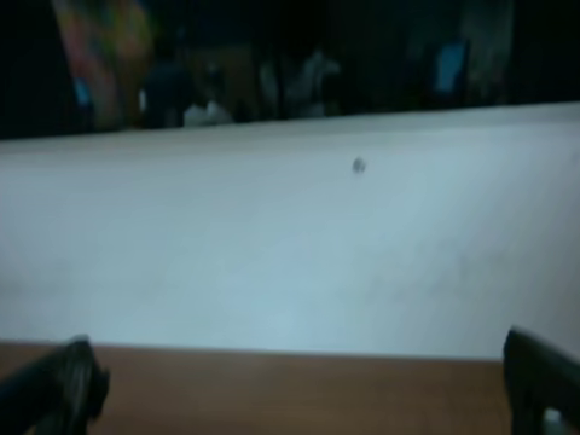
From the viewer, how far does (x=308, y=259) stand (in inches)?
24.32

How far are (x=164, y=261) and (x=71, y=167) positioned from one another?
21.2 cm

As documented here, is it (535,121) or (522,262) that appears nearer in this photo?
(535,121)

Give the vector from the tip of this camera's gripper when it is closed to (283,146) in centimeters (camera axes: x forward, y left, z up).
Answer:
(46.7, 0.8, 13.6)

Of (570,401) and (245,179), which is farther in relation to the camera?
(245,179)

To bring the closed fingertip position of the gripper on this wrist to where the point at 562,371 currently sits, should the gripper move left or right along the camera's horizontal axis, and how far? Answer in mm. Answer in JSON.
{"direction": "right", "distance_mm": 53}

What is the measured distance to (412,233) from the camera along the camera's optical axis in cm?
58.0

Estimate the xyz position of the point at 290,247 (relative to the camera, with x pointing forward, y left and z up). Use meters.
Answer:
(0.615, -0.001, -0.046)

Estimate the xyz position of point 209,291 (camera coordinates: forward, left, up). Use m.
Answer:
(0.668, 0.137, -0.127)

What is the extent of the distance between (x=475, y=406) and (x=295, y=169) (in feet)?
1.392

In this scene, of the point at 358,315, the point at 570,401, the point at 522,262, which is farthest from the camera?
the point at 358,315

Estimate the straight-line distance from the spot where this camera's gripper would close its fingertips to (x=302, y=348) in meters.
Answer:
0.617

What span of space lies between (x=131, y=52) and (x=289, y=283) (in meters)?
0.459

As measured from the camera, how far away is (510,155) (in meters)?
0.523

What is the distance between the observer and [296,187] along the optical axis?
1.903ft

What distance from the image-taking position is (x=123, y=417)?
1.908 ft

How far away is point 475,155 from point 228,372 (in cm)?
50.7

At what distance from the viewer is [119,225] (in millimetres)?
646

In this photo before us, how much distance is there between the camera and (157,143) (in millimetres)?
602

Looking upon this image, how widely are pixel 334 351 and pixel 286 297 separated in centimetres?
12.8

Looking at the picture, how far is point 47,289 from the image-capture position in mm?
718

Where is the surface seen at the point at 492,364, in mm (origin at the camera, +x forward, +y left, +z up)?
(633, -326, -237)

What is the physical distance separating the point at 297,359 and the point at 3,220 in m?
0.572

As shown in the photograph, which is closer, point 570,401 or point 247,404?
point 570,401

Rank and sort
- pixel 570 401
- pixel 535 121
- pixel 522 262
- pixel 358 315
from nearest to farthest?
pixel 570 401, pixel 535 121, pixel 522 262, pixel 358 315

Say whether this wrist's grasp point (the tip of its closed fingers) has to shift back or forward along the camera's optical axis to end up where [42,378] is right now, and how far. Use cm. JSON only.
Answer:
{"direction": "back", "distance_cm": 2.1}

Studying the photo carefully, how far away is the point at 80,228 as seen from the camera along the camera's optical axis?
66.0 cm
